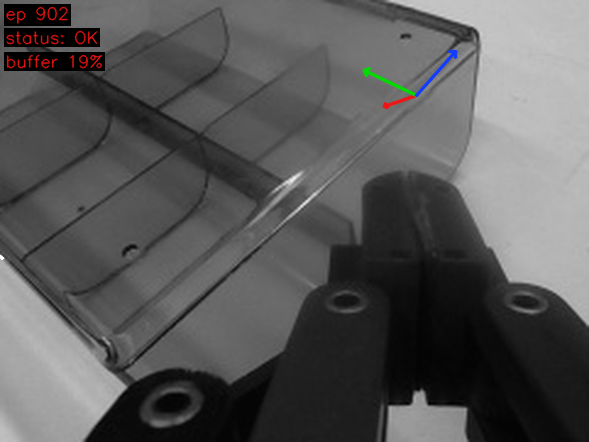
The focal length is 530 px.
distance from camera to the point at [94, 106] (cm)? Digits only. 22.4
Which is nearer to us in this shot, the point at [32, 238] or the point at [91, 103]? point at [32, 238]
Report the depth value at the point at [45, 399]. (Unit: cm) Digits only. 14.6
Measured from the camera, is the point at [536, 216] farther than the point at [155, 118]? no
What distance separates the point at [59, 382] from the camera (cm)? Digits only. 14.8
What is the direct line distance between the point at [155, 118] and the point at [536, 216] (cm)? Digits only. 12.7
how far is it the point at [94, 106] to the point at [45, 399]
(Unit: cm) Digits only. 12.2
